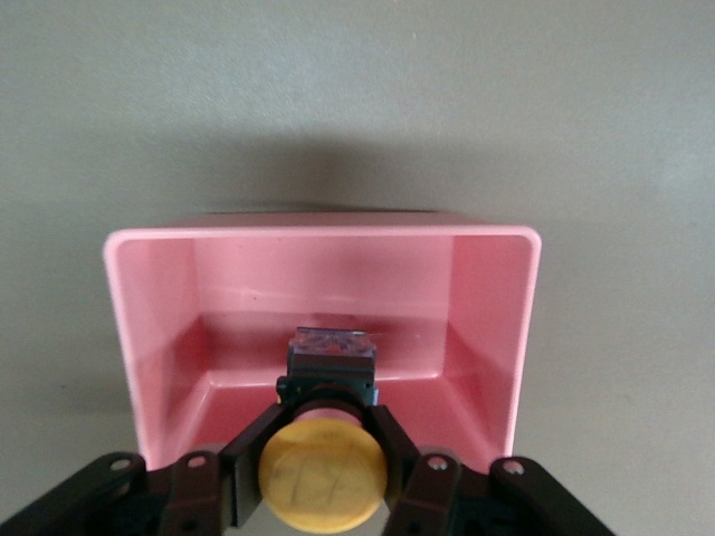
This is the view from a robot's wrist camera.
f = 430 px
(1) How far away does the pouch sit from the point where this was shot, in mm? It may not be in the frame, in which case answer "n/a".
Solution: n/a
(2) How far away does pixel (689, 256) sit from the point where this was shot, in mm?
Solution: 243
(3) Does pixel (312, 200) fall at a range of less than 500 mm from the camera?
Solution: Yep.
